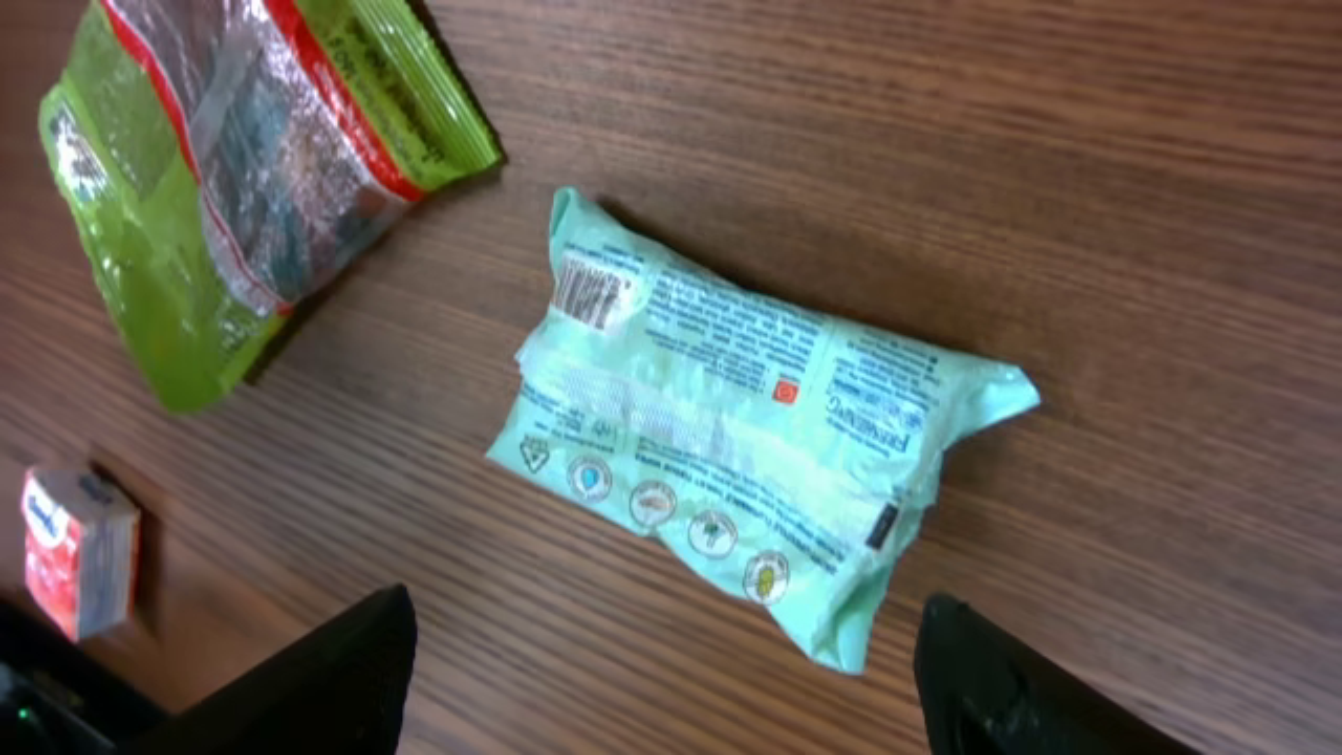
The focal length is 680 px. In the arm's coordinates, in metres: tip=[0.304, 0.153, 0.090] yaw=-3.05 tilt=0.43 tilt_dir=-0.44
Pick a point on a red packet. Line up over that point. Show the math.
Red packet: at (80, 516)
Spot straight below the gripper: (781, 458)
Gap right in the picture ≈ -0.326 m
Gap up in the picture ≈ -0.076 m
Picture right, in the arm's axes = (cos(yaw), sin(yaw)) = (cos(-3.05), sin(-3.05)) = (-0.996, -0.091)
Picture up, in the arm's axes = (-sin(yaw), cos(yaw)) = (0.091, -0.996)
Move = gap right × picture right + gap up × picture up = -0.326 × (-0.996, -0.091) + (-0.076) × (0.091, -0.996) = (0.318, 0.105) m
Goal = tip + move = (0.304, 0.153) + (0.318, 0.105) = (0.622, 0.258) m
Length of the move = √(0.318² + 0.105²) = 0.335 m
Lined up already (within 0.02 m)? 0.335 ≥ 0.02, so no
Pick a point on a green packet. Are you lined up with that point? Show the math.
Green packet: at (739, 420)
Spot straight below the gripper: (781, 458)
Gap right in the picture ≈ -0.010 m
Gap up in the picture ≈ 0.008 m
Picture right, in the arm's axes = (cos(yaw), sin(yaw)) = (cos(-3.05), sin(-3.05)) = (-0.996, -0.091)
Picture up, in the arm's axes = (-sin(yaw), cos(yaw)) = (0.091, -0.996)
Move = gap right × picture right + gap up × picture up = -0.010 × (-0.996, -0.091) + 0.008 × (0.091, -0.996) = (0.011, -0.007) m
Goal = tip + move = (0.304, 0.153) + (0.011, -0.007) = (0.315, 0.146) m
Length of the move = √(0.011² + (-0.007)²) = 0.013 m
Lined up (within 0.02 m)? 0.013 < 0.02, so yes
